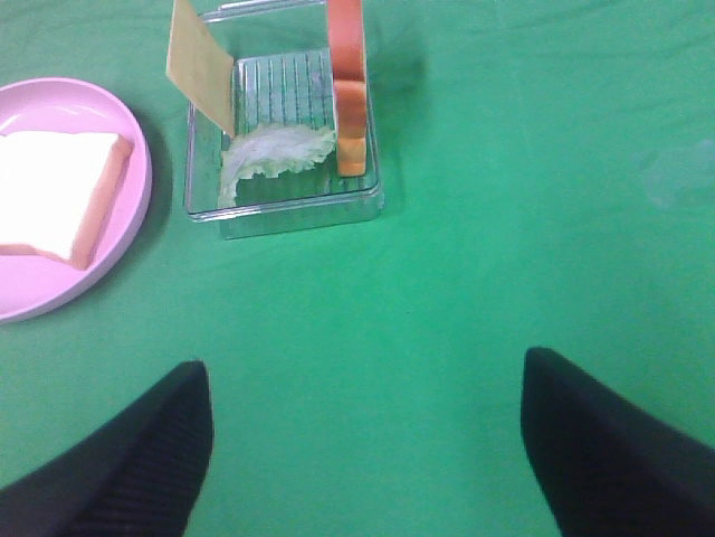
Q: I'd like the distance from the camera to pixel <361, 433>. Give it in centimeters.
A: 34.0 centimeters
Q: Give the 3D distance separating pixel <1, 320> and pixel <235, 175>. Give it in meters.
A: 0.185 meters
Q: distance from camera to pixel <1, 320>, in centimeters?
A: 37.6 centimeters
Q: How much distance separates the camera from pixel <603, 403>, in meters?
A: 0.093 meters
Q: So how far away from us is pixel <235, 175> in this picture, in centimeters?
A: 36.1 centimeters
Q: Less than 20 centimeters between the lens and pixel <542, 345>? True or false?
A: false
